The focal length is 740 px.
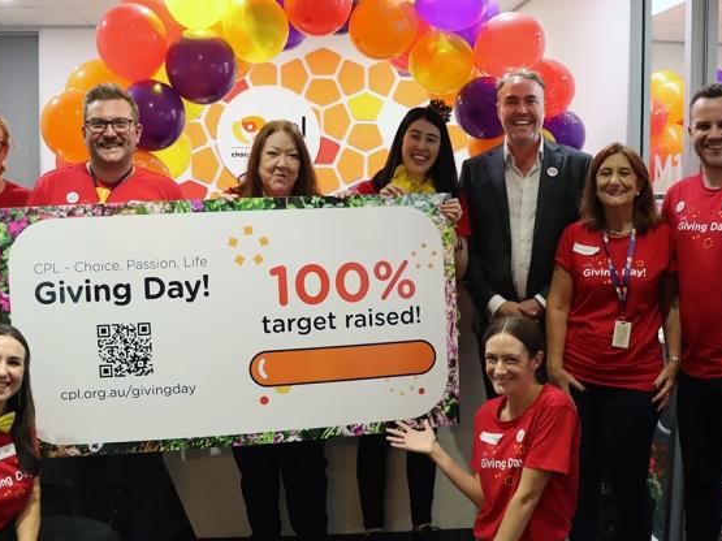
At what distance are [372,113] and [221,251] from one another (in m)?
3.84

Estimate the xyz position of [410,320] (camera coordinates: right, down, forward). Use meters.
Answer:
(0.15, 0.15, 2.24)

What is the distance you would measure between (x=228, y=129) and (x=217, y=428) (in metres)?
3.79

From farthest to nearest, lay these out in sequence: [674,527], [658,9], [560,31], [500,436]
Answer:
[560,31] > [658,9] > [674,527] > [500,436]

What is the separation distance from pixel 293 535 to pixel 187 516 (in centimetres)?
41

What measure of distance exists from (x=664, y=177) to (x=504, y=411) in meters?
1.62

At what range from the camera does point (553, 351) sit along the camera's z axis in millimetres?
2261

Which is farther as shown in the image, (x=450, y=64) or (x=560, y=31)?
(x=560, y=31)

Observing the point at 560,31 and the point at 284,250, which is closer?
the point at 284,250

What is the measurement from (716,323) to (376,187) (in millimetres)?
1148

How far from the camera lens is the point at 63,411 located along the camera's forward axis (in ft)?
7.00

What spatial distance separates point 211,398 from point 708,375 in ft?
4.72

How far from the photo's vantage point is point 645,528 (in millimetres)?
2182

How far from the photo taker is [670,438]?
8.95 ft

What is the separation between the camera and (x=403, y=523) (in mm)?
2856

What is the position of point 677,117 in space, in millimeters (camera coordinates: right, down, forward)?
(1299, -628, 3048)

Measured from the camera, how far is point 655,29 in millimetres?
3386

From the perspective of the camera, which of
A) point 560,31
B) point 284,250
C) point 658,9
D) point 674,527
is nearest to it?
point 284,250

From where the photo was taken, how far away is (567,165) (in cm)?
242

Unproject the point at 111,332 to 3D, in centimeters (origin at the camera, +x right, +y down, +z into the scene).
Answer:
(-73, 18, 215)

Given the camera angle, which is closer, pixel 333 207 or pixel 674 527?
pixel 333 207

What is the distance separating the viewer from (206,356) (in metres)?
2.19

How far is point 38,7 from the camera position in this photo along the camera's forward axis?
478 centimetres
